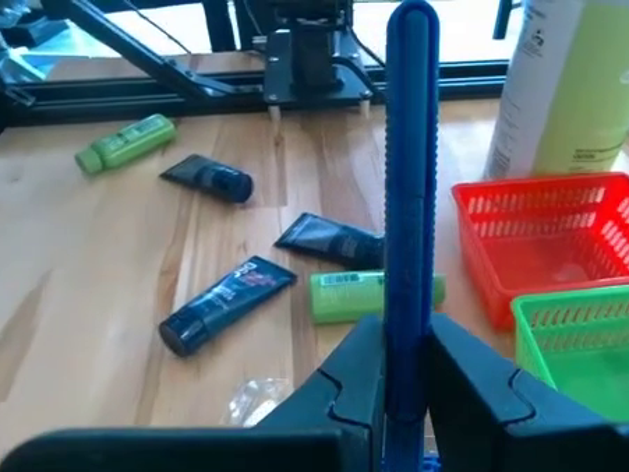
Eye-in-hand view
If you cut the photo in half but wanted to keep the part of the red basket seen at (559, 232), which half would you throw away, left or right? left
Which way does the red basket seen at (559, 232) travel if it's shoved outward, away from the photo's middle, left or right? right
